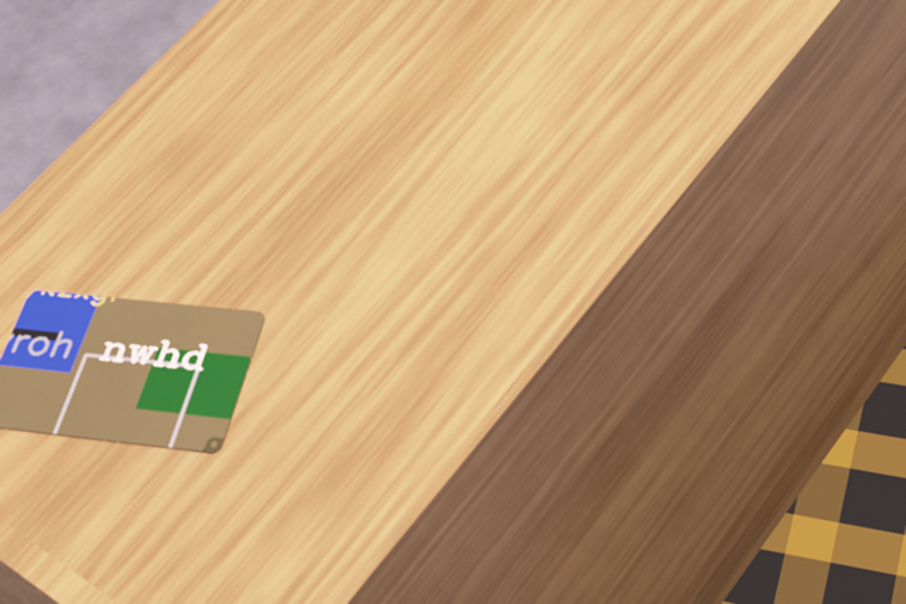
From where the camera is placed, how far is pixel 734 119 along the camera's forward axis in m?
0.605

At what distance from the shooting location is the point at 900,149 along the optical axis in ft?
2.481

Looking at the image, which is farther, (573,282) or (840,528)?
(840,528)

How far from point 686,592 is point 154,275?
0.984 feet

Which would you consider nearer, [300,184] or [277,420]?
[277,420]

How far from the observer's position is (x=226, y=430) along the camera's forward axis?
0.565 meters

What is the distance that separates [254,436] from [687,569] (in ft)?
0.895

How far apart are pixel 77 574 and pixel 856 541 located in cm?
42.4

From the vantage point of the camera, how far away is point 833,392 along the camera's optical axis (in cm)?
83.2

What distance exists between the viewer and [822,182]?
2.283 feet

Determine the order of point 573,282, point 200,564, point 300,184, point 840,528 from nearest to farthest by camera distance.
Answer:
point 200,564 < point 573,282 < point 300,184 < point 840,528

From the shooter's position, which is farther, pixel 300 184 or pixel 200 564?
pixel 300 184

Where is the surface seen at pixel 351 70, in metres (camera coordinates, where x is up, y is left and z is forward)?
(0.083, 0.037, 0.648)

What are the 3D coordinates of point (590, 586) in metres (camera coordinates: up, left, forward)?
(-0.108, -0.052, 0.682)

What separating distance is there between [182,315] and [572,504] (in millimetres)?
152

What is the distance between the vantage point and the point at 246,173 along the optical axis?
62.7 cm

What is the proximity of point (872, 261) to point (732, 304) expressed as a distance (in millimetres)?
144

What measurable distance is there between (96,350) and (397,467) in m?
0.115

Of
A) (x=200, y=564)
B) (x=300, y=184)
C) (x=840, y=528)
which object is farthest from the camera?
(x=840, y=528)

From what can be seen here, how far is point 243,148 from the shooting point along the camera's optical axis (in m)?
0.634

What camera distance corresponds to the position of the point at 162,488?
21.93 inches

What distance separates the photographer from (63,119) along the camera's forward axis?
2.087m

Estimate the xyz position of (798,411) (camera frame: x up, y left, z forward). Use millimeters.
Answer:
(-48, -154, 800)
